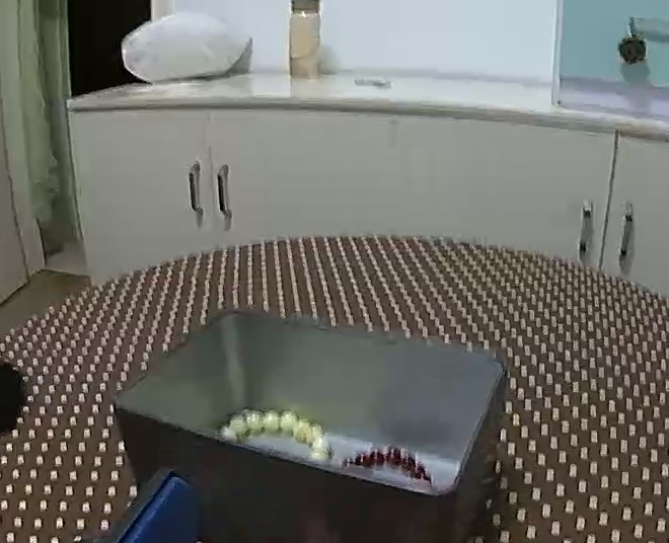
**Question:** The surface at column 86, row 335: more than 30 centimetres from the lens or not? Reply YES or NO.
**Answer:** YES

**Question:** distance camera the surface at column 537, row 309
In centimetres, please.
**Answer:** The depth is 44.1 centimetres.

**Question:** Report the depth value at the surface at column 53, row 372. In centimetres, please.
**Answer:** Somewhere near 38.0 centimetres.

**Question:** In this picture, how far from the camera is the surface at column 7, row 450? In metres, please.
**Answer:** 0.305 metres, roughly.

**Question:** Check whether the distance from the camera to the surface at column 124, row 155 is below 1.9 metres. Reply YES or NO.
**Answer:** YES

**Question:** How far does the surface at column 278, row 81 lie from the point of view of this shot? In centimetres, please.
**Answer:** It's about 136.5 centimetres away.

